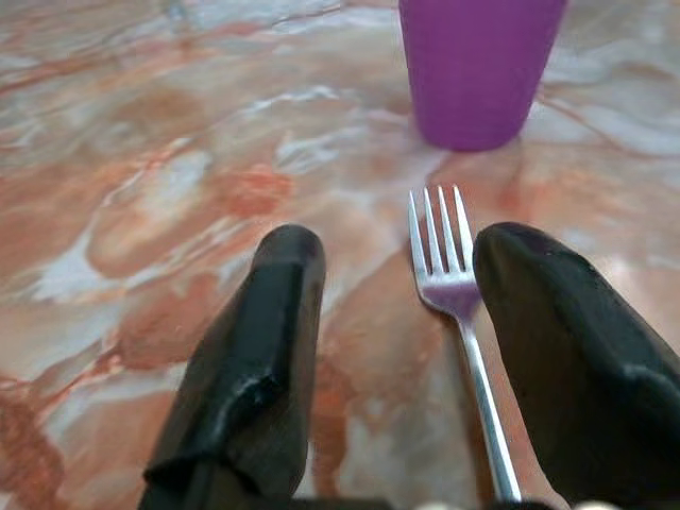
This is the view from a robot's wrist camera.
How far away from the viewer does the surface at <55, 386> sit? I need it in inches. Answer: 6.0 inches
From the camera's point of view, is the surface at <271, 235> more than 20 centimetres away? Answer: no
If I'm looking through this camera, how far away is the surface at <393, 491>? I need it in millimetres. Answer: 113 millimetres
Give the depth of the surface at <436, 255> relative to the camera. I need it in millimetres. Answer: 169 millimetres
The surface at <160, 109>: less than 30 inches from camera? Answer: yes
